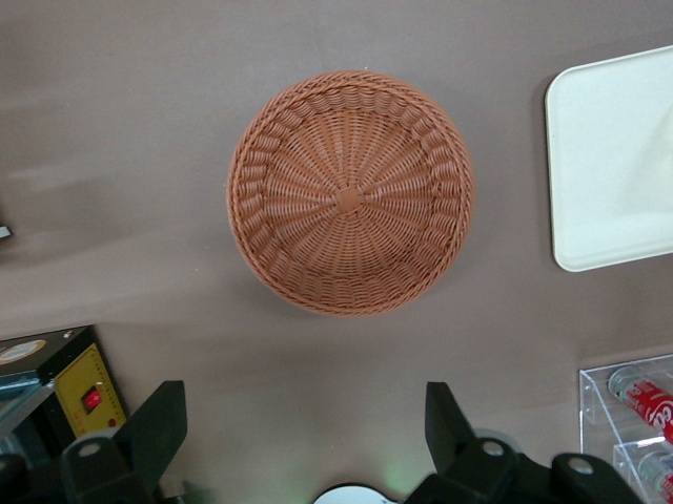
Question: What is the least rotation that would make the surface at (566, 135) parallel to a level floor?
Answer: About 1°.

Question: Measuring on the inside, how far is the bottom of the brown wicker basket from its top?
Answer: About 4.9 centimetres.

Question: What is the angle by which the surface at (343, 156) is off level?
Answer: About 2°.

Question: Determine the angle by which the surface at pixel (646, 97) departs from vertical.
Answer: About 90°.

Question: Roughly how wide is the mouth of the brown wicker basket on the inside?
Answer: About 27.3 centimetres.

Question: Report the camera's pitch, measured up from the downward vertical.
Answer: About 16°.

